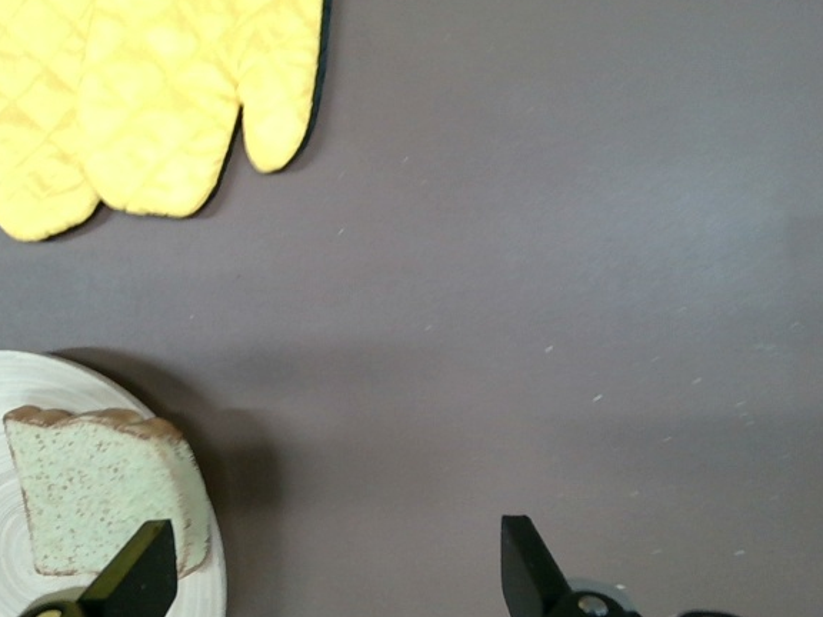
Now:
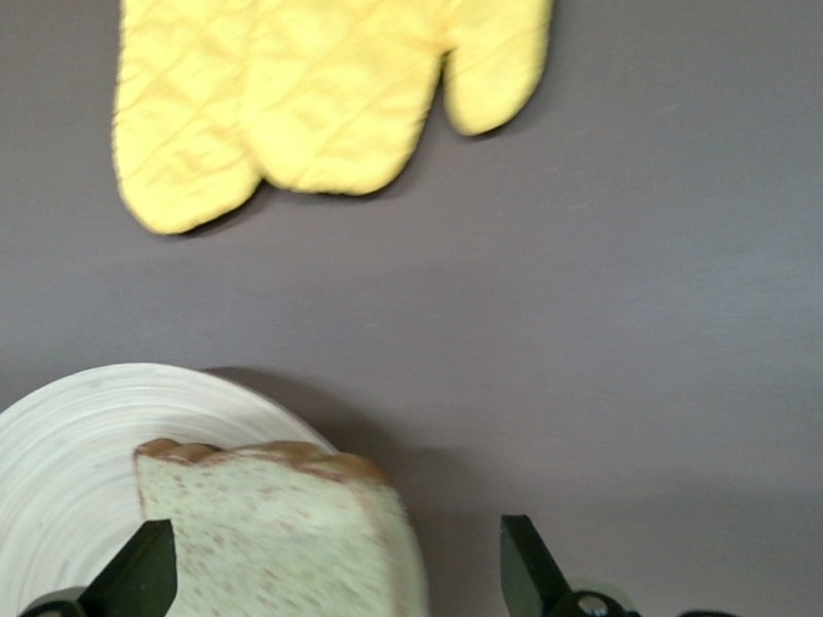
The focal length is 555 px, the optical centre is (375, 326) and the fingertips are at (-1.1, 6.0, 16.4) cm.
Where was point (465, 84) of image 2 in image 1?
[254, 133]
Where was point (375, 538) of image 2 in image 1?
[169, 476]
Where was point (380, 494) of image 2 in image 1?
[171, 446]
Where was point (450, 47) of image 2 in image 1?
[243, 102]
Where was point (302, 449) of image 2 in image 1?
[124, 415]
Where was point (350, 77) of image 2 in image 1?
[166, 123]
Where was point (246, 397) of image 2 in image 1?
[87, 376]
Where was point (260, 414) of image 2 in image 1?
[99, 389]
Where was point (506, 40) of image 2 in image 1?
[285, 99]
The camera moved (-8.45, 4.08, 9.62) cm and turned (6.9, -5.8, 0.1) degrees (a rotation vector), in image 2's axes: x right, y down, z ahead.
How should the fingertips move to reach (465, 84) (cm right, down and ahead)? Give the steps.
In image 1: (254, 133)
Lens distortion: small
Without the rotation = (254, 133) rotated by (-6.9, 5.8, -0.1) degrees = (315, 208)
Disparity in x = 315 − 465 = -150 px
Pixels from centre = 315 − 375 = -60 px
Depth = (focal length × move right − pixels from centre × move ahead) ÷ disparity = (555 × (-8.45) − (-60) × 9.62) ÷ (-150) = (-4689.75 − (-577.2)) ÷ (-150) = -4112.55 ÷ (-150) = 27.4 cm
Right of the camera = (x − centre x) × depth ÷ focal length = (465 − 375) × 27.4 ÷ 555 = 4.4 cm
Down from the camera = (y − centre y) × depth ÷ focal length = (84 − 326) × 27.4 ÷ 555 = -11.9 cm
Offset = (right, down, depth) − fingertips = (4.4, -11.9, 27.4) − (-1.1, 6.0, 16.4) = (5.5, -17.9, 11.0) cm
Would closing now pinch that exact spot? no
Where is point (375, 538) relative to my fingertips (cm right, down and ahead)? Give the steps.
In image 1: (169, 476)
Lens distortion: small
Without the rotation = (169, 476) rotated by (-6.9, 5.8, -0.1) degrees = (224, 545)
Disparity in x = 224 − 375 = -151 px
Pixels from centre = 224 − 375 = -151 px
Depth = (focal length × move right − pixels from centre × move ahead) ÷ disparity = (555 × (-8.45) − (-151) × 9.62) ÷ (-151) = (-4689.75 − (-1452.62)) ÷ (-151) = -3237.13 ÷ (-151) = 21.4 cm
Right of the camera = (x − centre x) × depth ÷ focal length = (375 − 375) × 21.4 ÷ 555 = 0.0 cm
Down from the camera = (y − centre y) × depth ÷ focal length = (538 − 326) × 21.4 ÷ 555 = 8.2 cm
Offset = (right, down, depth) − fingertips = (0.0, 8.2, 21.4) − (-1.1, 6.0, 16.4) = (1.1, 2.2, 5.0) cm
Would closing now pinch that exact spot? no
